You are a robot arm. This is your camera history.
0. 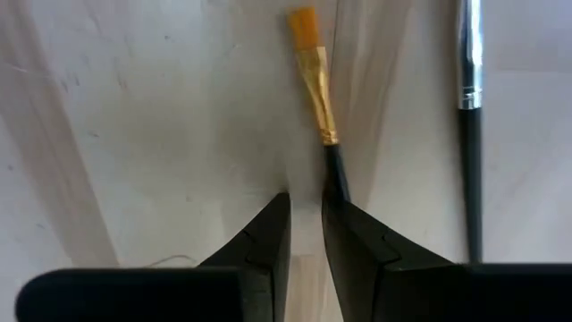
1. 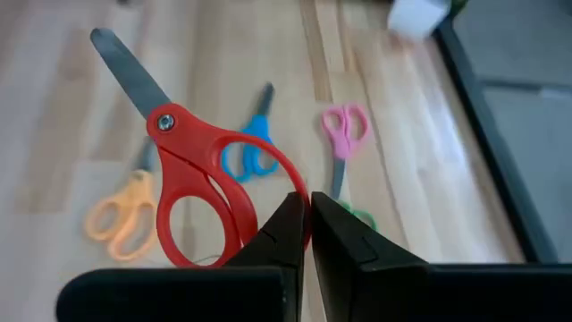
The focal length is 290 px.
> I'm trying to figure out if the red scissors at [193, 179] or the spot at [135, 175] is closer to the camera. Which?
The red scissors at [193, 179]
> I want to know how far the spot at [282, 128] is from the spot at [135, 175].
6.1 inches
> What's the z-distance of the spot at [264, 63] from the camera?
14.2 inches
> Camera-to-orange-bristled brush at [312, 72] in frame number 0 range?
3.5 inches
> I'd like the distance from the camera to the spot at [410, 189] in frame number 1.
12.6 inches
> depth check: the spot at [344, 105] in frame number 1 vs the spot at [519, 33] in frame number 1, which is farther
The spot at [519, 33] in frame number 1
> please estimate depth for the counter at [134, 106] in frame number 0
3.5 inches
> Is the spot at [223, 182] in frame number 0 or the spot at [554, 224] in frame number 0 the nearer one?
The spot at [223, 182] in frame number 0
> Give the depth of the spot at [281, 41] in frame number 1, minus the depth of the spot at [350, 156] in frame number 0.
10.9 inches
